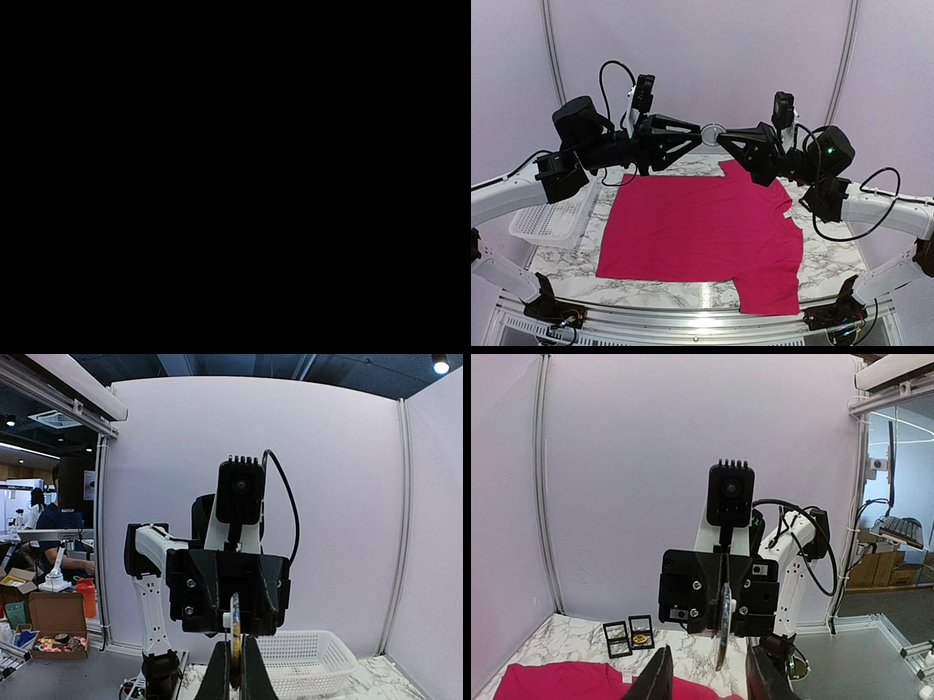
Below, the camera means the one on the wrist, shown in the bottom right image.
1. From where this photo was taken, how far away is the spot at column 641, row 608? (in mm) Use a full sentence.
From where the picture was taken, the spot at column 641, row 608 is about 802 mm away.
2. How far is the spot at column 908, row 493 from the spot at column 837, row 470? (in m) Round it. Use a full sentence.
From the spot at column 908, row 493 to the spot at column 837, row 470 it is 2.10 m.
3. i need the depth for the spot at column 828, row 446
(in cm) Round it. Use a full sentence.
The camera is separated from the spot at column 828, row 446 by 62 cm.
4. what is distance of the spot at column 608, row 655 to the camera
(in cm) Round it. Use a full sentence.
Relative to the camera, the spot at column 608, row 655 sits at a depth of 60 cm.
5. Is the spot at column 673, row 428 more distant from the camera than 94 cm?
No.
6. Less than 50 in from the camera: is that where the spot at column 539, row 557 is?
Yes.
